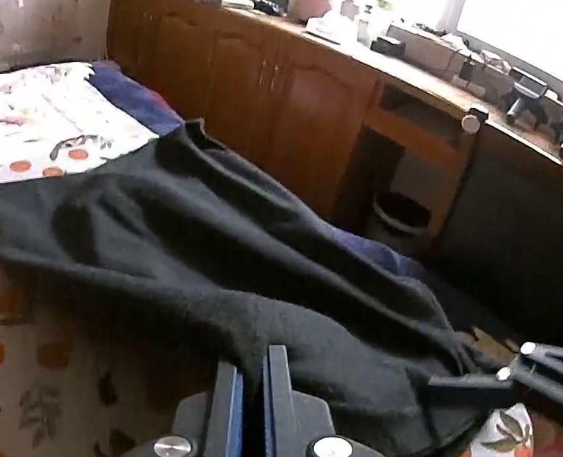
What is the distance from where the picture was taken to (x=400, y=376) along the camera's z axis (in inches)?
9.18

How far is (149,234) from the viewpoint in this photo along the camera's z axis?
29.2 cm

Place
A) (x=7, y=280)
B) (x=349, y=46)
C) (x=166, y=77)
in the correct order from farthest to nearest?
(x=166, y=77) → (x=349, y=46) → (x=7, y=280)

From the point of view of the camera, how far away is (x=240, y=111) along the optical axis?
165.1cm

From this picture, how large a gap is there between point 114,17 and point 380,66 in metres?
1.384

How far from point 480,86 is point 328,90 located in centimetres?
51.5

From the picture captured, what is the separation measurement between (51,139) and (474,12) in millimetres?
1442

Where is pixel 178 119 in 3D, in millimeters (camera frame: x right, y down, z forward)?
(-273, -293, 1181)

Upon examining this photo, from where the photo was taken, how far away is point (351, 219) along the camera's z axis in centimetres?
163.6

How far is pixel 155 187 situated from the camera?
314 mm

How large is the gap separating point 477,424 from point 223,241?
0.655 feet

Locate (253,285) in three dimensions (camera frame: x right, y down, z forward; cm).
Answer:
(-1.7, 3.5, 27.7)

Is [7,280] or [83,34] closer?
[7,280]

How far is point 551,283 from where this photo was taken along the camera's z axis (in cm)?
76.8

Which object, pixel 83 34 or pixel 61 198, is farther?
pixel 83 34

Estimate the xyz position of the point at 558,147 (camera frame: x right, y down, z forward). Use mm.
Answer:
(788, -238, 1110)

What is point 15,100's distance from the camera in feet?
3.461

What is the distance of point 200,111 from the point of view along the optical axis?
5.823 ft

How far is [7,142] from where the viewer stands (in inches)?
34.51

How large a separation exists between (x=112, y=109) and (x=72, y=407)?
3.504ft

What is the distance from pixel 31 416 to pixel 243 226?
18.2 cm

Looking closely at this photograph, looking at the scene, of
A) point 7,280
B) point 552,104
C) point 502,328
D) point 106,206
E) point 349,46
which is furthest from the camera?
point 349,46

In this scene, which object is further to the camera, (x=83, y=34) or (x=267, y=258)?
(x=83, y=34)
